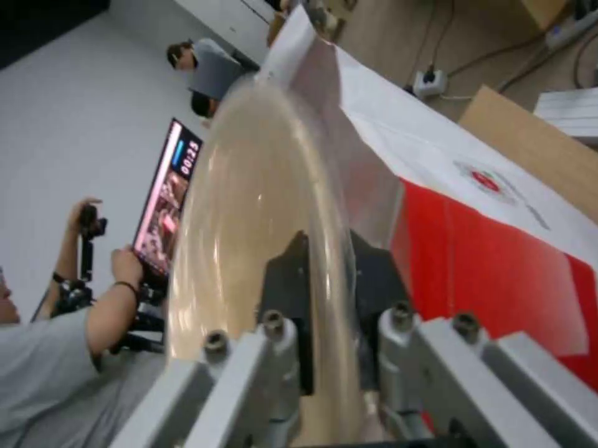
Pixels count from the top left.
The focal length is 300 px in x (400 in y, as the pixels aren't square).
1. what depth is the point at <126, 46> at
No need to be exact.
~16 ft
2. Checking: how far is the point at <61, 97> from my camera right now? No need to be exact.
~12 ft
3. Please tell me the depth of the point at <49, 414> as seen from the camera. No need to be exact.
~2 ft
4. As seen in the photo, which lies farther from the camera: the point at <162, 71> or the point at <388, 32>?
the point at <162, 71>
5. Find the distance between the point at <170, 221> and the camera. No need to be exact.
~4 ft
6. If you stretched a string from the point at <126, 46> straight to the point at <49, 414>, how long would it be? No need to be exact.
~17 ft
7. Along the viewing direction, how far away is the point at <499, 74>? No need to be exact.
~4 ft
